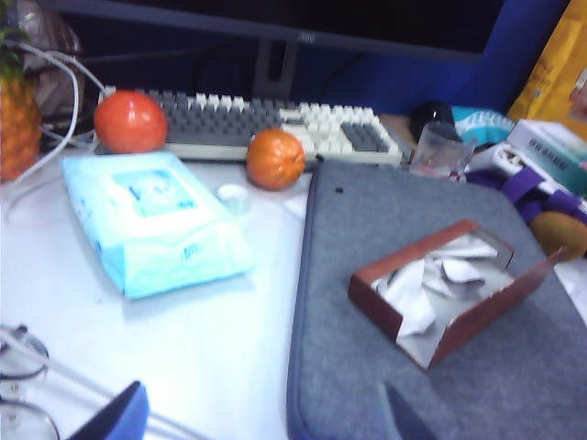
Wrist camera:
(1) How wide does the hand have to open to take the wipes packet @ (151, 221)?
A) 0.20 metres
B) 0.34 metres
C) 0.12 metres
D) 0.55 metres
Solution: C
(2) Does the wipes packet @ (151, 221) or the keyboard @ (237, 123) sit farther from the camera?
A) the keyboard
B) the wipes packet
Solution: A
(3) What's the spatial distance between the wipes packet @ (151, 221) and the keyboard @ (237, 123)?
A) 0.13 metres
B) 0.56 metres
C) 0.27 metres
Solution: C
